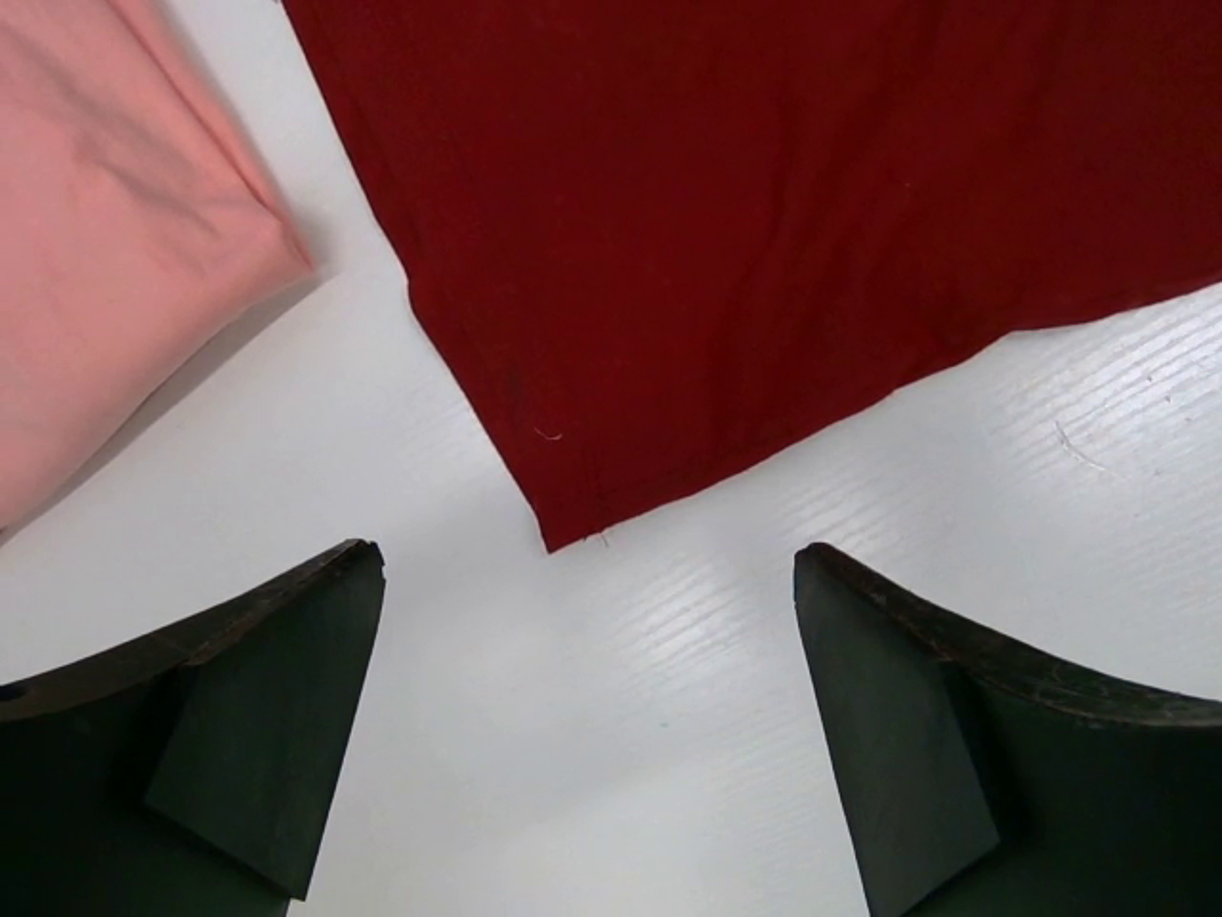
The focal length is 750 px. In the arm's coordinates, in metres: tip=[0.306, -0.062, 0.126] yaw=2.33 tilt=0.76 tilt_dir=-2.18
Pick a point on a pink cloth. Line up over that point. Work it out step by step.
Pink cloth: at (146, 224)
Where the gripper would land: (659, 467)
Error right in the image: about -0.161 m
Error up in the image: about 0.081 m
Image right, in the arm's axes = (cos(yaw), sin(yaw)) = (cos(2.33), sin(2.33)) = (-0.688, 0.725)
Image up, in the arm's axes = (-sin(yaw), cos(yaw)) = (-0.725, -0.688)
Move = error right * image right + error up * image up = -0.161 * (-0.688, 0.725) + 0.081 * (-0.725, -0.688) = (0.052, -0.172) m
Goal = tip + move = (0.306, -0.062) + (0.052, -0.172) = (0.358, -0.234) m
Length of the move = sqrt(0.052^2 + (-0.172)^2) = 0.180 m
Lined up before the move (within 0.02 m)? 0.180 >= 0.02, so no
